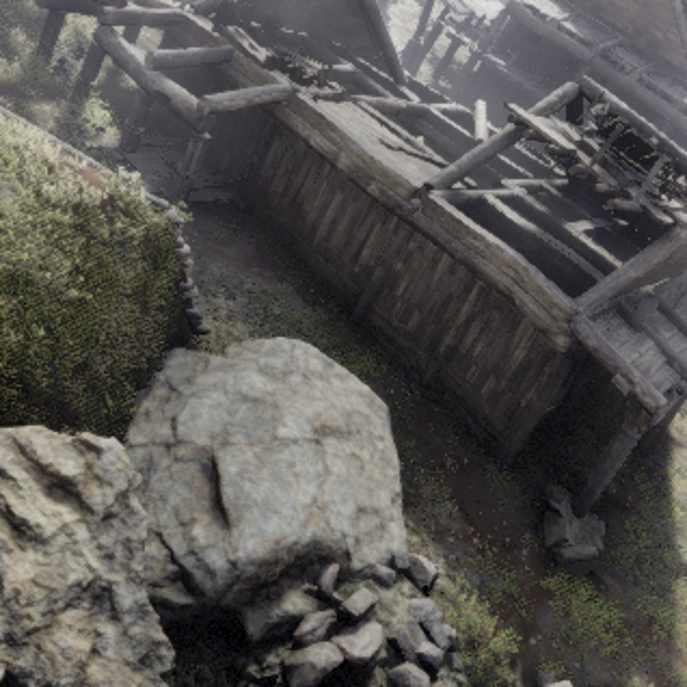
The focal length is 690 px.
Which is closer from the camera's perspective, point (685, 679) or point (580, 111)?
point (685, 679)

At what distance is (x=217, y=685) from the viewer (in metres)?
9.19

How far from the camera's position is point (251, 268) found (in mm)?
17158

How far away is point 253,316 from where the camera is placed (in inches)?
622

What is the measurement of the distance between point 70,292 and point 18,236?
101 centimetres

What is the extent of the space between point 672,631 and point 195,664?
9692 mm

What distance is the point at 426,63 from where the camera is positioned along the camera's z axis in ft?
119

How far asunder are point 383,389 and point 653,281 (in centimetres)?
763

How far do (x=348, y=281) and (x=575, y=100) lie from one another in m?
7.63

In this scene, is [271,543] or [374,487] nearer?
[271,543]

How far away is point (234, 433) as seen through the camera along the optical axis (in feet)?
38.0

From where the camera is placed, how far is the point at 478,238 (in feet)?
49.2

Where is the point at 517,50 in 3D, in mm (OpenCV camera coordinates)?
(8199, -13502, 32644)

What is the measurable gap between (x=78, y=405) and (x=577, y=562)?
989 cm

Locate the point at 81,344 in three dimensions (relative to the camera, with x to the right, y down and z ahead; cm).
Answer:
(-383, 6, 1049)

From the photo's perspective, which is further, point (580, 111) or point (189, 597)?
point (580, 111)

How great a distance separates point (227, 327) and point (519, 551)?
303 inches

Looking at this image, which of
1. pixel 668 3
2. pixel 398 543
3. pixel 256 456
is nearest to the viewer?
pixel 256 456

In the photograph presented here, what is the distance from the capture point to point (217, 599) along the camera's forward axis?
9.45 metres

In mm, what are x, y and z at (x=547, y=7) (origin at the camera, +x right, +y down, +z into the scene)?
(8898, -14365, 30270)

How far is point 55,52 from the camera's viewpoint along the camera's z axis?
2139 centimetres

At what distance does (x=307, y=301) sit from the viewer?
17096mm

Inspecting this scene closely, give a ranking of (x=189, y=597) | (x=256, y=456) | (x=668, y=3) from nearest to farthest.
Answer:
(x=189, y=597)
(x=256, y=456)
(x=668, y=3)
